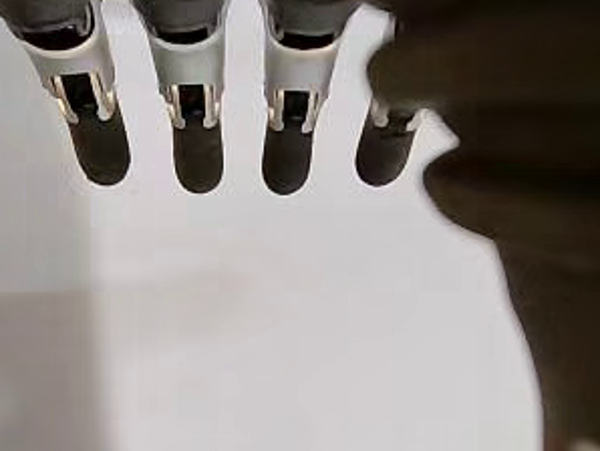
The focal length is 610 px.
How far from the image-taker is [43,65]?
12.5 cm

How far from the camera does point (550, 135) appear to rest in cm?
10.3

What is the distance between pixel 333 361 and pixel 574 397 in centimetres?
41.8

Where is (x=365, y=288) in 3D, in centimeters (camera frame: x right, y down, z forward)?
(5.8, 5.8, 55.2)

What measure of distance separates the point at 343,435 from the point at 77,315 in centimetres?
24.5

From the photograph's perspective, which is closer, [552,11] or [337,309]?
[552,11]

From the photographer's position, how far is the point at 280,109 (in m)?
0.193

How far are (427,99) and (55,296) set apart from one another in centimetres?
44.1

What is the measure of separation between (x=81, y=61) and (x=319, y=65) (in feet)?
0.205

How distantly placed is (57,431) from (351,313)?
0.868 ft

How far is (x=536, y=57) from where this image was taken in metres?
0.065

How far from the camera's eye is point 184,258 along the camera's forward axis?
1.636ft

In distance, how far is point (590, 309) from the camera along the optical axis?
10.8 centimetres

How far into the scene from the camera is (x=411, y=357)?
1.819 ft

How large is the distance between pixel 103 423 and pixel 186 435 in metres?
0.066

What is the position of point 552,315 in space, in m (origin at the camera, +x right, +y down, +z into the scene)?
(0.045, 0.016, 0.114)

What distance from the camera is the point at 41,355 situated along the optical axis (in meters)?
0.443

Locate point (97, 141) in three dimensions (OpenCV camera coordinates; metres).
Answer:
(-0.056, -0.023, 0.166)

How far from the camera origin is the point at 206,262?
19.86 inches

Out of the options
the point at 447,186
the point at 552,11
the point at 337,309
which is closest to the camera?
the point at 552,11

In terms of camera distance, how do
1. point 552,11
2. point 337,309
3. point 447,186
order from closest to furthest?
point 552,11
point 447,186
point 337,309
